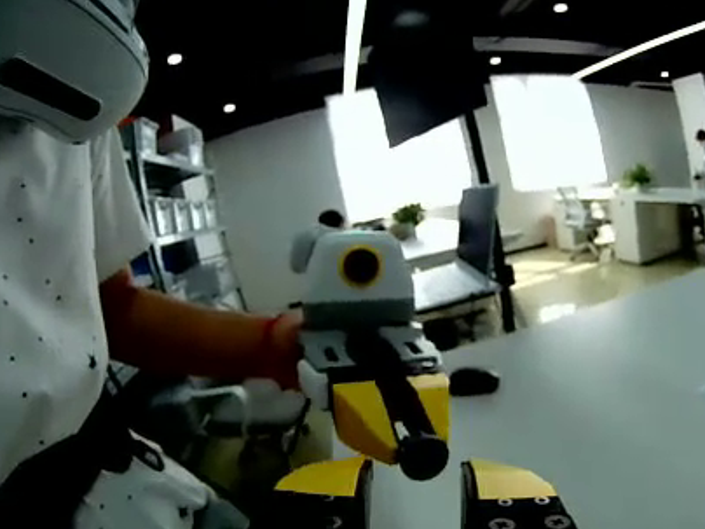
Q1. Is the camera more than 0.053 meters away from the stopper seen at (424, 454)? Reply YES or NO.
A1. YES

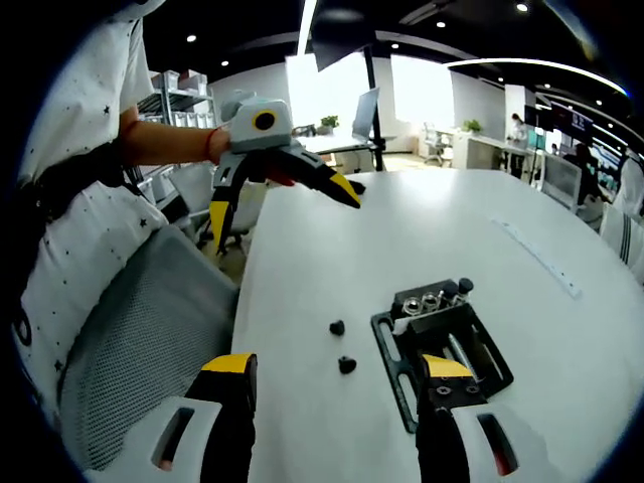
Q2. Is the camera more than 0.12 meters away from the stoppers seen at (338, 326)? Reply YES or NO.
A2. YES

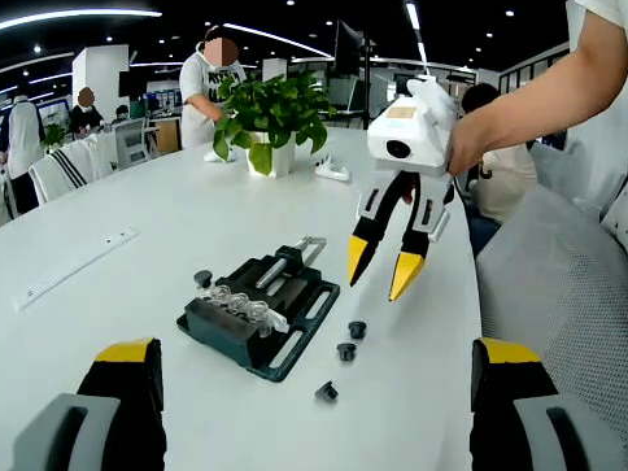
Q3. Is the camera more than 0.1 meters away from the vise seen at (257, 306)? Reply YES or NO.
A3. YES

